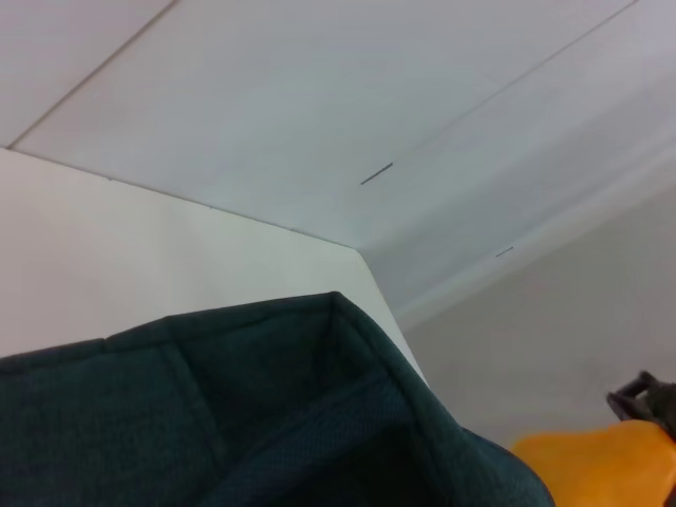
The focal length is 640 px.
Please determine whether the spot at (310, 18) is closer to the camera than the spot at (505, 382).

Yep.

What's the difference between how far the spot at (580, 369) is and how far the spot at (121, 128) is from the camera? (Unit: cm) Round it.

That's about 100 centimeters.

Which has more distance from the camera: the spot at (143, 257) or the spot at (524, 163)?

That would be the spot at (524, 163).

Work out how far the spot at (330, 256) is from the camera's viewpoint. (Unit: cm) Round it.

Looks like 83 centimeters.

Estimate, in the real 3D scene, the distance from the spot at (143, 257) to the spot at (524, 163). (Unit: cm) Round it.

Best guess: 57 centimeters.

